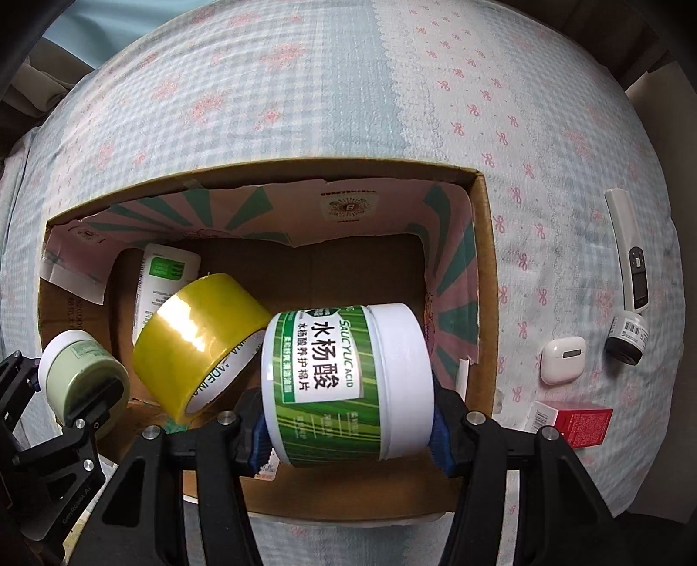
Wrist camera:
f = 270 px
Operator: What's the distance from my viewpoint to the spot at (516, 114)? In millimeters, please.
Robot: 195
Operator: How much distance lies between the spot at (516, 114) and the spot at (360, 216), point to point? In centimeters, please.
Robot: 23.4
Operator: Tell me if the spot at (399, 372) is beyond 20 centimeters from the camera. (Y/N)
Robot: N
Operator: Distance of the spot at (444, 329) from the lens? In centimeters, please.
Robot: 14.6
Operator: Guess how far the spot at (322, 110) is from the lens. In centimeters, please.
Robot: 19.8
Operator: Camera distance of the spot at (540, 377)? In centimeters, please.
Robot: 19.7
